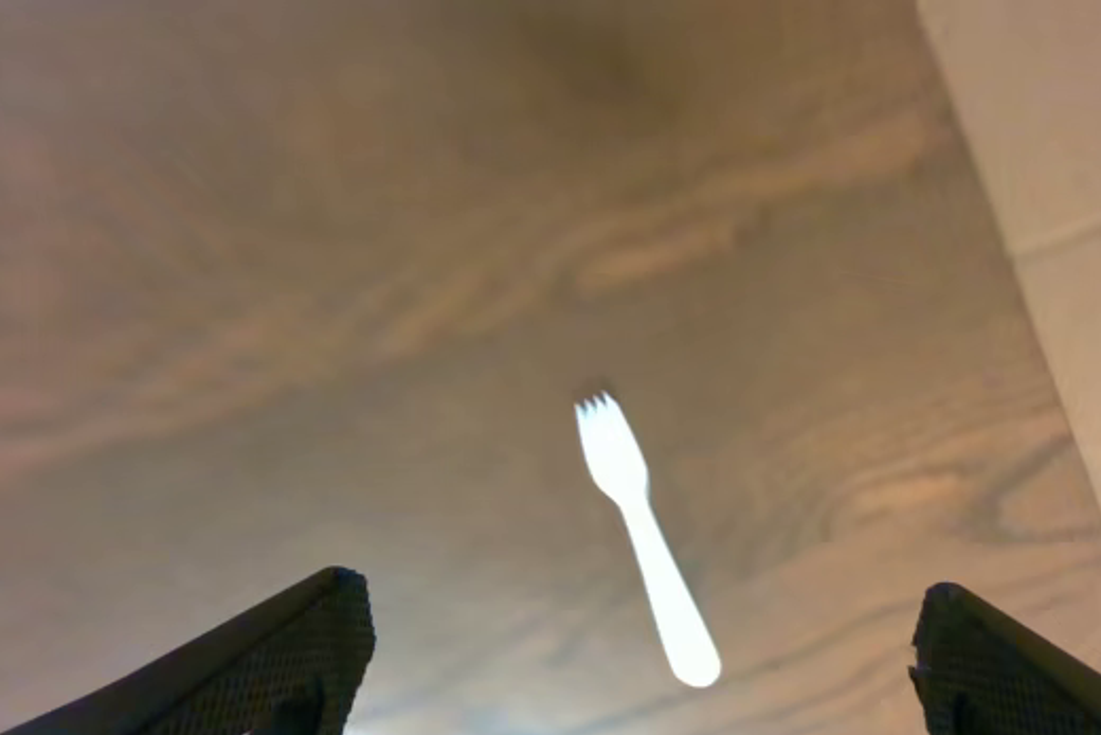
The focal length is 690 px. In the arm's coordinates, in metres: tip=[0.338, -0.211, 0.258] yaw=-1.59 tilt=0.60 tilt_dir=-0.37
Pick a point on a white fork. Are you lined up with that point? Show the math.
White fork: at (612, 454)
Going straight down, the gripper lands at: (518, 512)
Offset right in the picture ≈ 0.048 m
Offset up in the picture ≈ 0.030 m
Picture right, in the arm's axes = (cos(yaw), sin(yaw)) = (cos(-1.59), sin(-1.59)) = (-0.019, -1.000)
Picture up, in the arm's axes = (-sin(yaw), cos(yaw)) = (1.000, -0.019)
Move = offset right × picture right + offset up × picture up = 0.048 × (-0.019, -1.000) + 0.030 × (1.000, -0.019) = (0.029, -0.049) m
Target = tip + move = (0.338, -0.211) + (0.029, -0.049) = (0.367, -0.260) m
Length of the move = √(0.029² + (-0.049)²) = 0.057 m
Lined up (within 0.02 m)? 0.057 ≥ 0.02, so no
